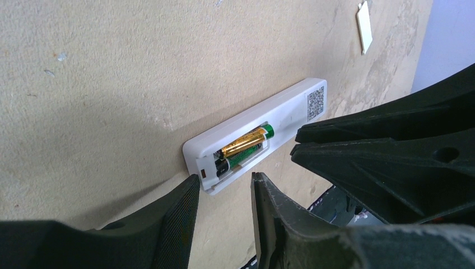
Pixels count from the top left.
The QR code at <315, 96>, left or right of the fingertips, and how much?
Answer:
0.07 metres to the right
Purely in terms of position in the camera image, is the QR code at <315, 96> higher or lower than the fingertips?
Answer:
higher
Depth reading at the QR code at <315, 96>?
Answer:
0.21 metres
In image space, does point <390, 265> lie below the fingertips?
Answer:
yes
